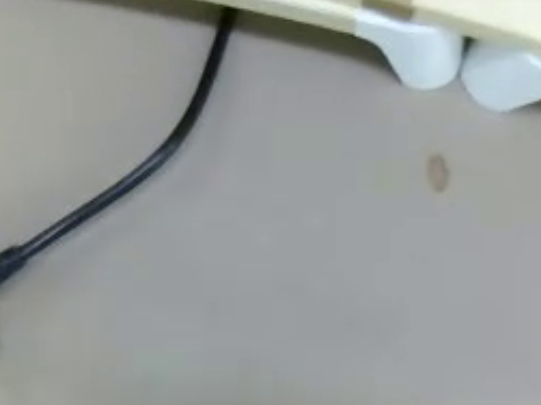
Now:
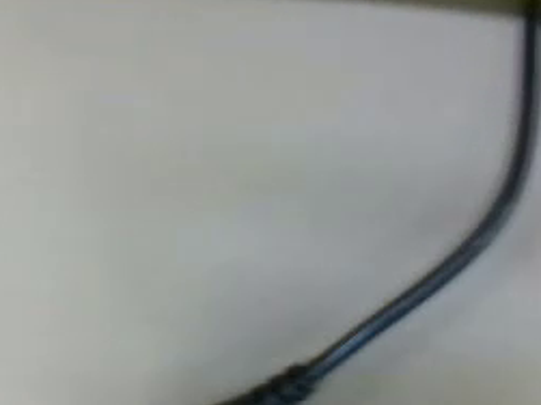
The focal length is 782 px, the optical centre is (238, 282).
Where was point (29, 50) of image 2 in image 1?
out of view
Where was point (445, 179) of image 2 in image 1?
[145, 131]
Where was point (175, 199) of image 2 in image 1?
out of view
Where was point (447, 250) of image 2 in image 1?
[139, 180]
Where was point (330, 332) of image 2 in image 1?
[52, 231]
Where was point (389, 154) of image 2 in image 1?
[110, 111]
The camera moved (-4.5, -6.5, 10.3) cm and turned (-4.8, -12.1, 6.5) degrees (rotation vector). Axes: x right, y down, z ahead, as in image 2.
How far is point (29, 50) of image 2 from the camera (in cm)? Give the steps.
Match in image 1: out of view, so can't triangulate
Estimated depth: about 29.6 cm
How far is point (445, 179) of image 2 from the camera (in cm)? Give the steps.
Match in image 1: (145, 131)
Lens distortion: too large to triangulate
Estimated depth: about 24.8 cm
